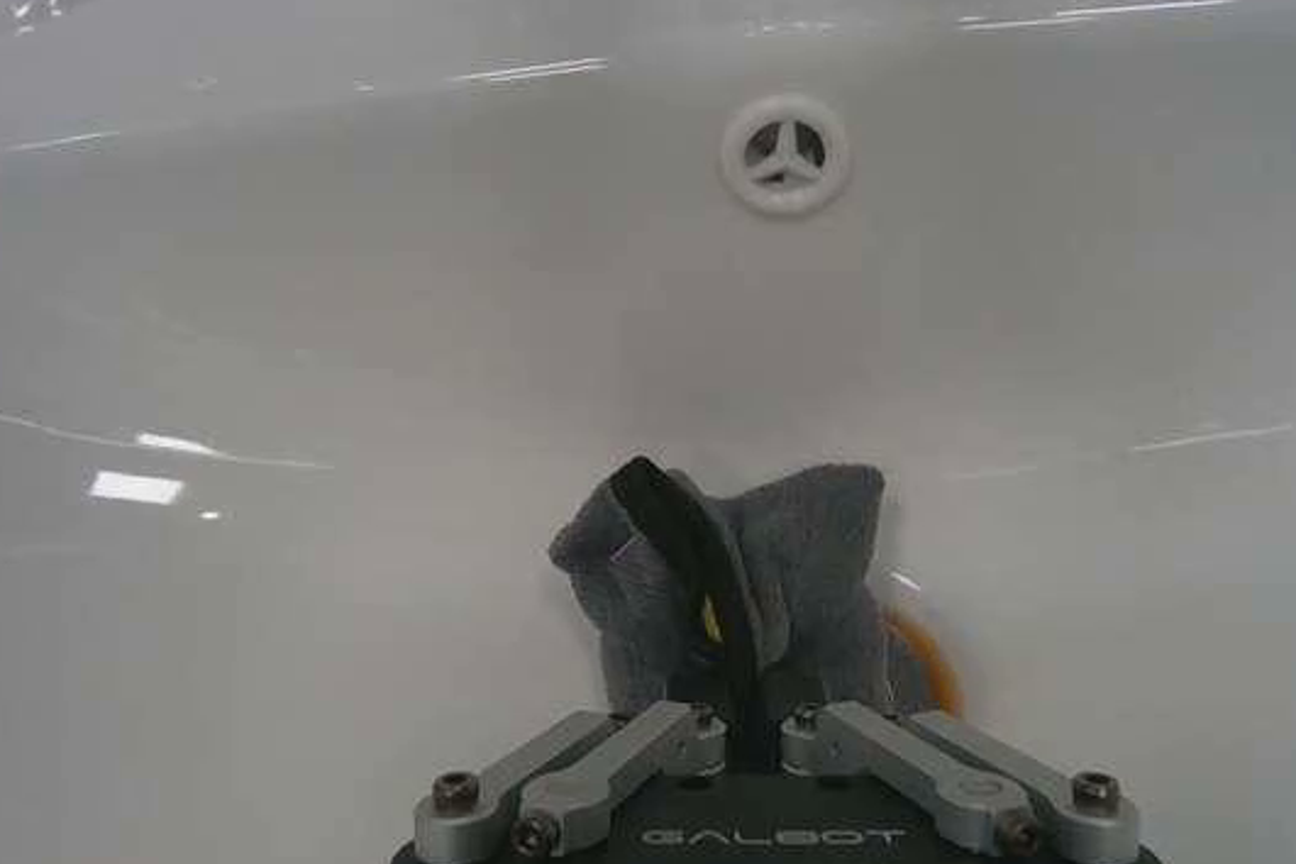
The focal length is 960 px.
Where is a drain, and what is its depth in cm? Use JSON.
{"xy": [784, 147], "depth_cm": 21.8}
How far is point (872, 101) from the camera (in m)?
0.212
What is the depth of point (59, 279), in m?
0.243
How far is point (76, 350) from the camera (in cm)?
25.0
